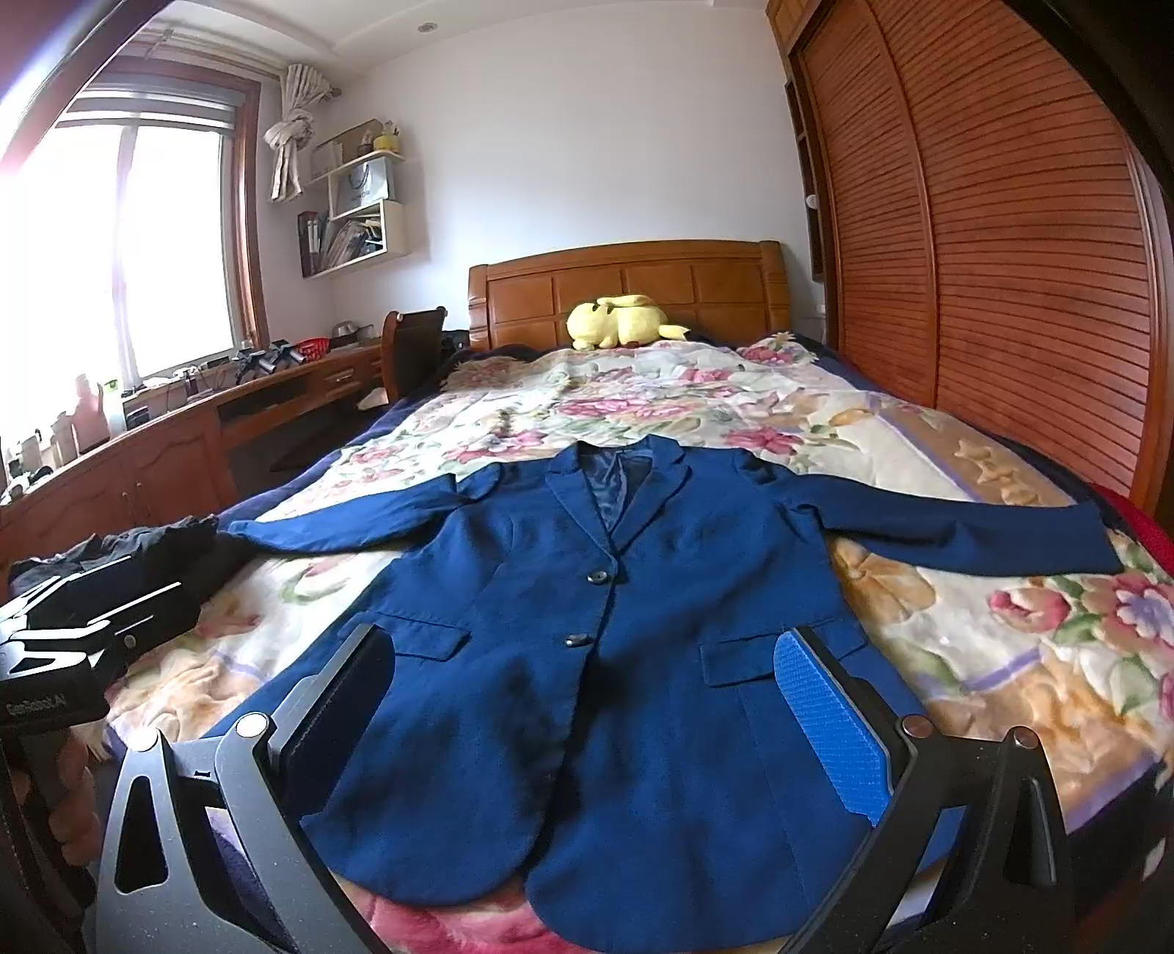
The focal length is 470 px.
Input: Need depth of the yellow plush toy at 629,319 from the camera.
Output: 1.516 m
